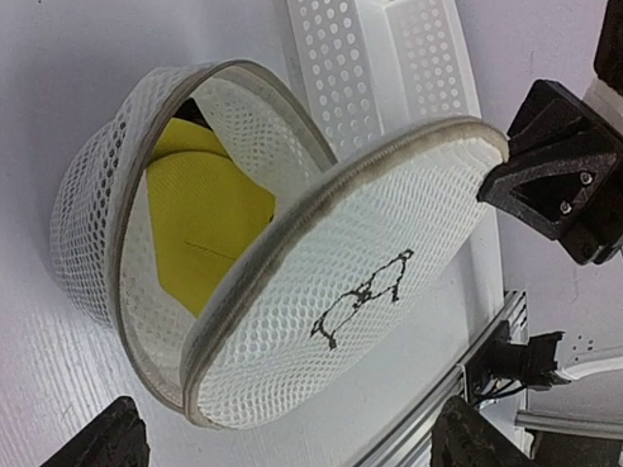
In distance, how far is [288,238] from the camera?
0.118 meters

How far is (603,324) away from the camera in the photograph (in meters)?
0.700

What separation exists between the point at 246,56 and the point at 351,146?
0.394 feet

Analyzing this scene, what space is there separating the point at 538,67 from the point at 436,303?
1.537 ft

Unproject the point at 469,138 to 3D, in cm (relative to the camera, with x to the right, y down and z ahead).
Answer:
(5.7, -3.3, 14.6)

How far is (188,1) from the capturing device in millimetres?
302

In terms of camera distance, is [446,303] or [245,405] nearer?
[245,405]

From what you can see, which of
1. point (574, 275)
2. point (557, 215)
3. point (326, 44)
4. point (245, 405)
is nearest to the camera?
point (245, 405)

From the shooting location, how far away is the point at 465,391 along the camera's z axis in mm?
618

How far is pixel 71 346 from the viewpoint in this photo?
239mm

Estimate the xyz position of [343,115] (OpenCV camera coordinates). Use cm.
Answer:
(2.9, -10.2, 36.7)

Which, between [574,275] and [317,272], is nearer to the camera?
[317,272]

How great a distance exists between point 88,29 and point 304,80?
20.5cm

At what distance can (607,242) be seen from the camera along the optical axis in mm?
205

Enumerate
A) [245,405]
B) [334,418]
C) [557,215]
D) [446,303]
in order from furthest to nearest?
1. [446,303]
2. [334,418]
3. [557,215]
4. [245,405]

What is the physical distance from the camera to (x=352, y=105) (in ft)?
1.169

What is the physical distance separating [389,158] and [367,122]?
23.8cm

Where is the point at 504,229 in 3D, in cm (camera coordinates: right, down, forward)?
(37.8, -0.3, 79.3)

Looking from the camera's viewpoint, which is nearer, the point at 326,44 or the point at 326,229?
the point at 326,229

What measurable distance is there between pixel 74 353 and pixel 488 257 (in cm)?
66.9

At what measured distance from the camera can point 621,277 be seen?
2.169 feet

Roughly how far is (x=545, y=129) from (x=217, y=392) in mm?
192

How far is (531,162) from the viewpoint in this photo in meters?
0.183
